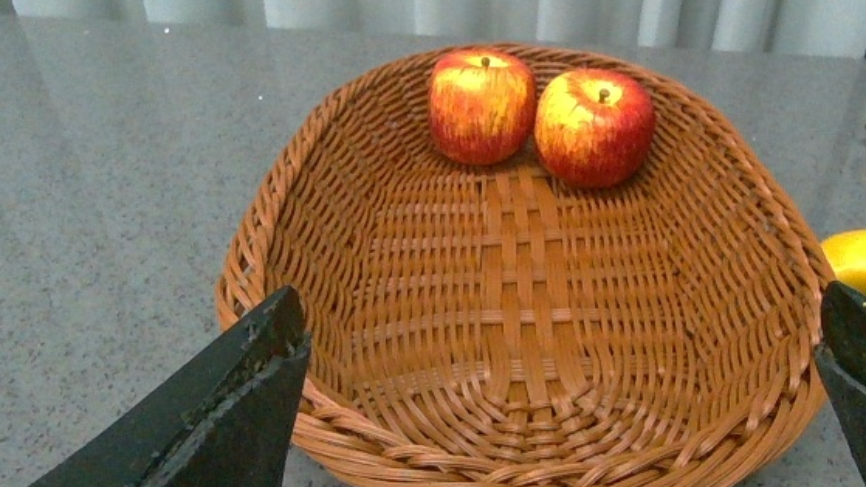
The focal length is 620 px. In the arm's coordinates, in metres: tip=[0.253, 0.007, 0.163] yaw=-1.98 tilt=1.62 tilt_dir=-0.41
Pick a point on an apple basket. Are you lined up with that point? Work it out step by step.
Apple basket: pixel (775, 245)
Where the gripper would land if lowered straight down: below the picture
Offset right in the picture: about 0.113 m
Offset up in the picture: about 0.135 m
Picture right, in the arm's axes = (cos(yaw), sin(yaw)) = (cos(-1.98), sin(-1.98)) = (-0.398, -0.917)
Picture up, in the arm's axes = (-sin(yaw), cos(yaw)) = (0.917, -0.398)
Move = offset right * picture right + offset up * picture up = 0.113 * (-0.398, -0.917) + 0.135 * (0.917, -0.398) = (0.079, -0.157) m
New position = tip + move = (0.253, 0.007) + (0.079, -0.157) = (0.332, -0.150) m
Distance to move = sqrt(0.079^2 + (-0.157)^2) = 0.176 m
Lined up (within 0.02 m)? 0.176 >= 0.02, so no
